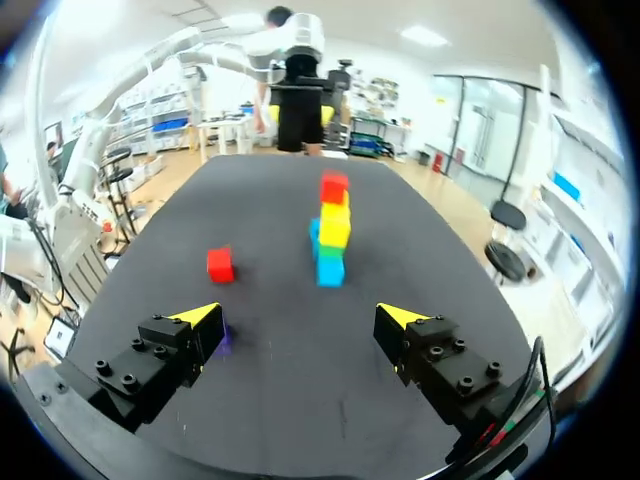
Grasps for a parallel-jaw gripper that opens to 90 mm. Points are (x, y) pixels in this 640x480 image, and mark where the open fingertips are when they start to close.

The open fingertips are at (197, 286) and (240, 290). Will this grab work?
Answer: No

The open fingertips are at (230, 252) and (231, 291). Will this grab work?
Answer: Yes

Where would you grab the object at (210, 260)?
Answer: [[204, 273], [241, 268]]

